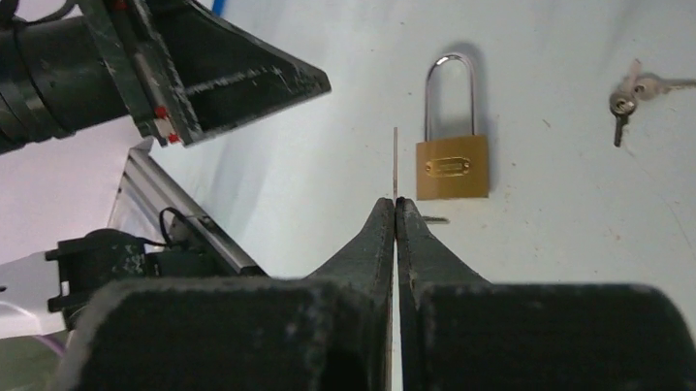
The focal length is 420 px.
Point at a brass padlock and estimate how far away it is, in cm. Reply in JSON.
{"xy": [453, 158], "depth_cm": 30.4}
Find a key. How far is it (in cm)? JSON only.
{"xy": [652, 85], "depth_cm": 24.4}
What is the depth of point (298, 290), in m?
0.035
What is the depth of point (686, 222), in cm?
22.9
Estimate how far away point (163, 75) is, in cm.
18.7
